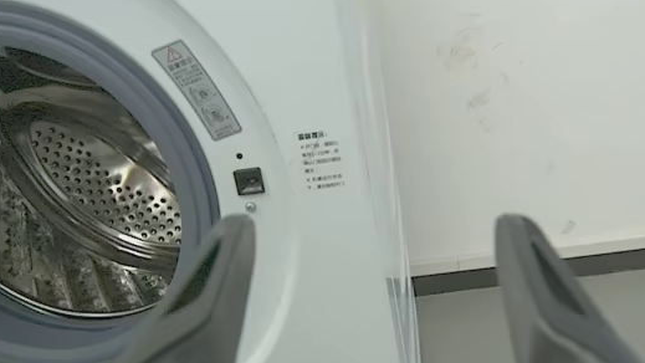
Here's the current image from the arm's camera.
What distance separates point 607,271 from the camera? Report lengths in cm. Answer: 111.8 cm
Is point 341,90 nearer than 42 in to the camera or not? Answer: yes
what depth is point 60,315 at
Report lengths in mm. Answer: 642 mm
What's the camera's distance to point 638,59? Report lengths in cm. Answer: 98.5 cm
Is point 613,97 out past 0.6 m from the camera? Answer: yes
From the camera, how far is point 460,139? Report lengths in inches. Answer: 41.7 in
